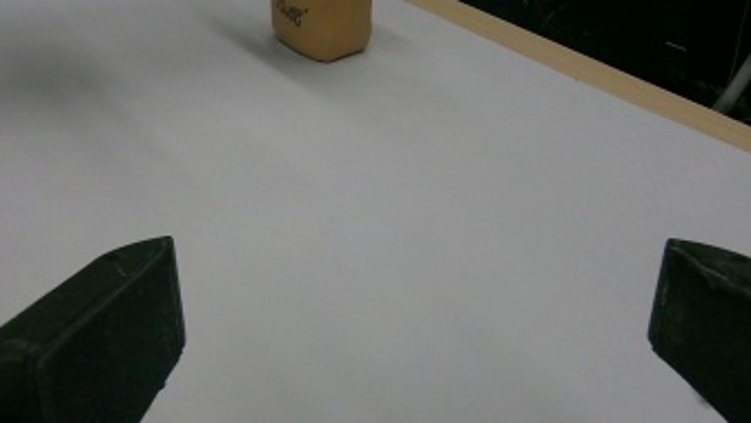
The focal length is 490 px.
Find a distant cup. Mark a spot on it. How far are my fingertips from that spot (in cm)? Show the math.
Where the fingertips would meet: at (411, 252), depth: about 11.2 cm
Distant cup: at (326, 10), depth: about 35.3 cm
Forward = object depth - fingertip depth = 35.3 - 11.2 = 24.1 cm
Right of the fingertips: about -4.3 cm
Down from the fingertips: about -16.3 cm
Distance = sqrt(forward^2 + right^2 + down^2) = sqrt(24.1^2 + (-4.3)^2 + (-16.3)^2) = 29.4 cm
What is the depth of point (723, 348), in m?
0.076
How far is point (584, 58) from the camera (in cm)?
47.4
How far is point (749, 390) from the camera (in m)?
0.072
